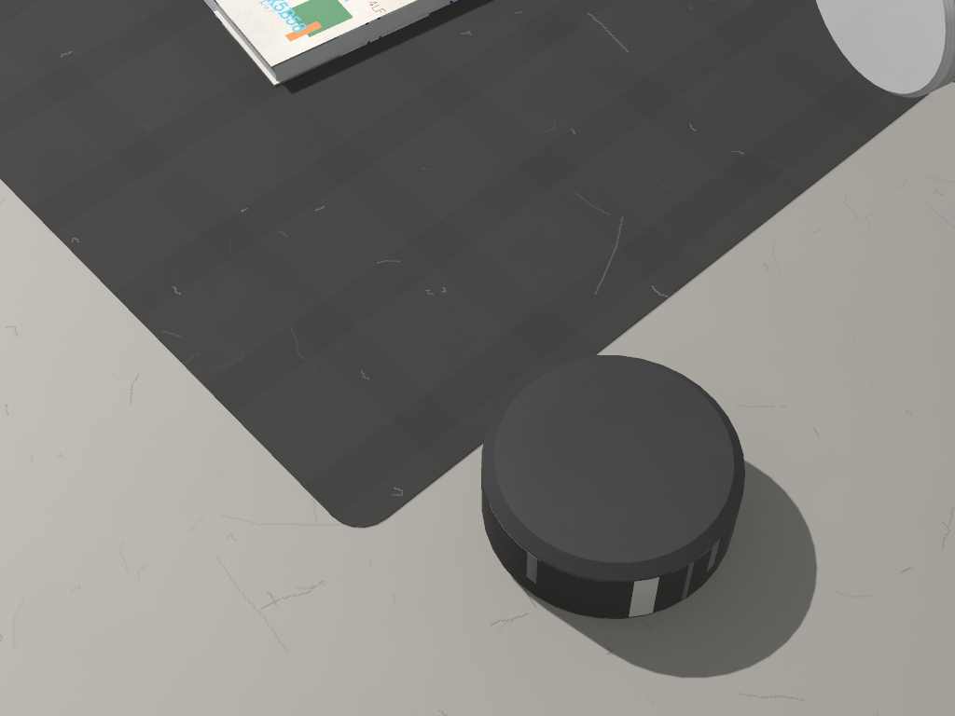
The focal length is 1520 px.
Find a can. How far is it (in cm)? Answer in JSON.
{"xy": [611, 486], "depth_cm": 48.1}
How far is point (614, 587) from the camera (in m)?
0.470
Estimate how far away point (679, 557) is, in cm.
46.8
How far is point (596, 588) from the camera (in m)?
0.472
